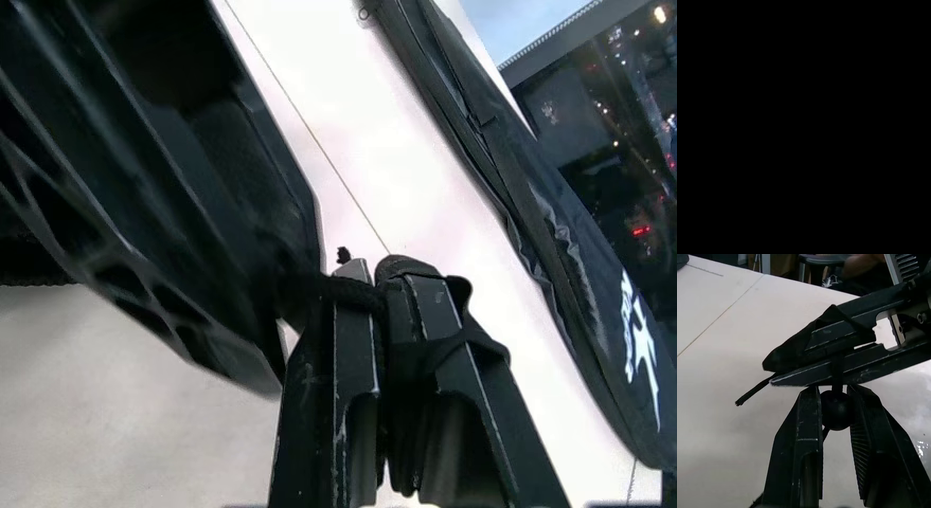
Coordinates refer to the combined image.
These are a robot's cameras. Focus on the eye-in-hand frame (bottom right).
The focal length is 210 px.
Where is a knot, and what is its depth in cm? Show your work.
Position in the image: (835, 409)
Edges: (836, 392), (839, 430)
Size in pixels = √((839 - 836)² + (430 - 392)²) = 38 px
True size ≈ 1.6 cm
Distance from the camera = focal length × true size / size in pixels = 210 × 1.6 / 38 = 8.8 cm
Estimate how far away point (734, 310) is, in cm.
36.7
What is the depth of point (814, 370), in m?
0.086
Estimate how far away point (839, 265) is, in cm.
93.7
